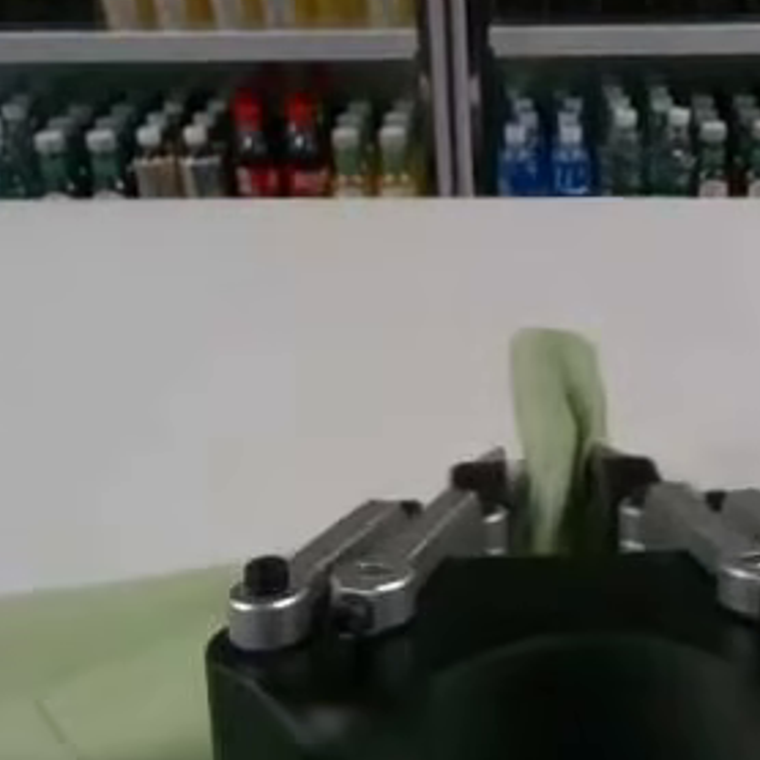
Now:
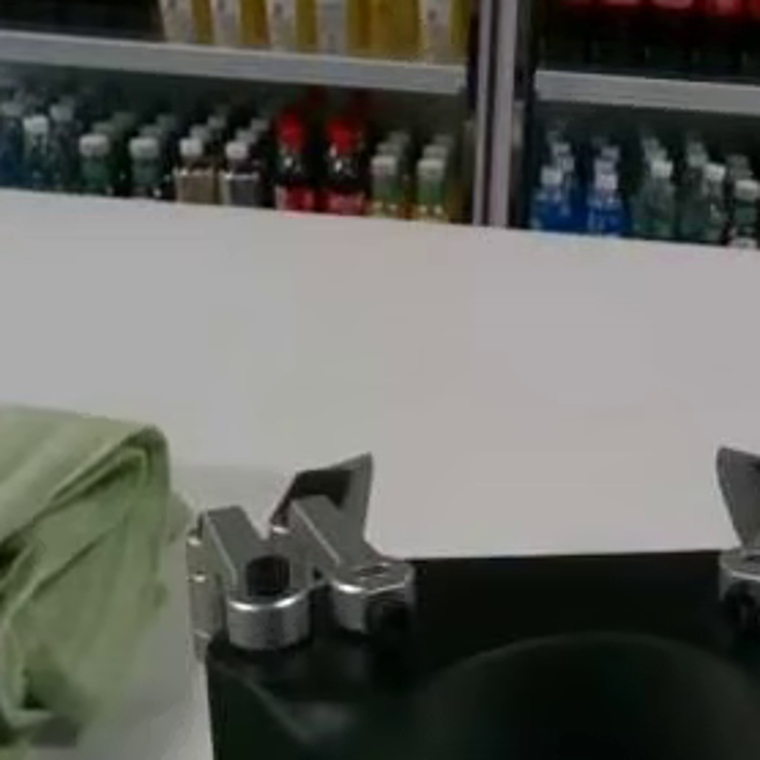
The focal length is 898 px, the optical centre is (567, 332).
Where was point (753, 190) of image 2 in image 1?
[719, 130]
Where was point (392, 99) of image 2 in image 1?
[348, 69]
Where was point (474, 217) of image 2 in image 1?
[440, 183]
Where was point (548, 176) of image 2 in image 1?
[511, 134]
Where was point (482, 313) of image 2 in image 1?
[421, 287]
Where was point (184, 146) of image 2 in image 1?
[142, 135]
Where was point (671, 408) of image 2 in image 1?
[608, 369]
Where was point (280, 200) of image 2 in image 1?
[244, 182]
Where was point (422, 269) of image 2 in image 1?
[361, 247]
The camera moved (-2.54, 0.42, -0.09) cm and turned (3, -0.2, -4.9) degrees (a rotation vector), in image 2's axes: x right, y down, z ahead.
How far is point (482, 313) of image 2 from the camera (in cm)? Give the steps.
In image 1: (421, 287)
Lens distortion: small
With the camera's turn undone = (421, 287) rotated by (-3, 0.2, 4.9) degrees = (427, 322)
Parallax in x = 427 − 482 = -55 px
Pixels from centre = 427 − 567 = -140 px
Depth = (focal length × move right − pixels from centre × move ahead) / parallax = (898 × (-2.54) − (-140) × (-0.09)) / (-55) = (-2280.92 − 12.6) / (-55) = -2293.52 / (-55) = 41.7 cm
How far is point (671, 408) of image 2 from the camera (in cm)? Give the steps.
In image 1: (608, 369)
Lens distortion: small
With the camera's turn undone = (608, 369) rotated by (-3, 0.2, 4.9) degrees = (606, 420)
Parallax in x = 606 − 671 = -65 px
Pixels from centre = 606 − 567 = 39 px
Depth = (focal length × move right − pixels from centre × move ahead) / parallax = (898 × (-2.54) − 39 × (-0.09)) / (-65) = (-2280.92 − (-3.51)) / (-65) = -2277.41 / (-65) = 35.0 cm
